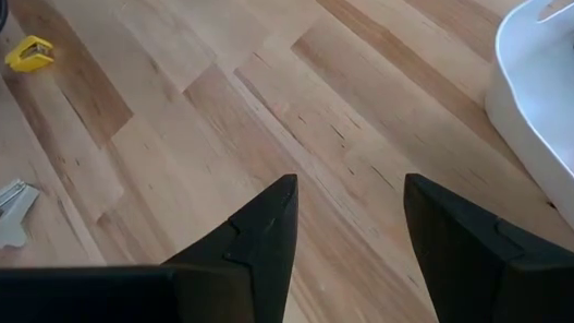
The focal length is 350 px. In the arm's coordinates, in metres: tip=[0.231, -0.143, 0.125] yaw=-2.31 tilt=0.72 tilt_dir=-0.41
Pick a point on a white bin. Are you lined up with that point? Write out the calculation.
White bin: pixel (551, 131)
Spot straight below the gripper: (394, 214)
Offset right in the picture: about 0.100 m
Offset up in the picture: about 0.049 m
Picture right, in the arm's axes = (cos(yaw), sin(yaw)) = (cos(-2.31), sin(-2.31)) = (-0.674, -0.739)
Picture up, in the arm's axes = (-sin(yaw), cos(yaw)) = (0.739, -0.674)
Move = offset right * picture right + offset up * picture up = 0.100 * (-0.674, -0.739) + 0.049 * (0.739, -0.674) = (-0.031, -0.107) m
New position = tip + move = (0.231, -0.143) + (-0.031, -0.107) = (0.200, -0.250) m
Distance to move = sqrt((-0.031)^2 + (-0.107)^2) = 0.111 m
Lined up (within 0.02 m)? 0.111 >= 0.02, so no
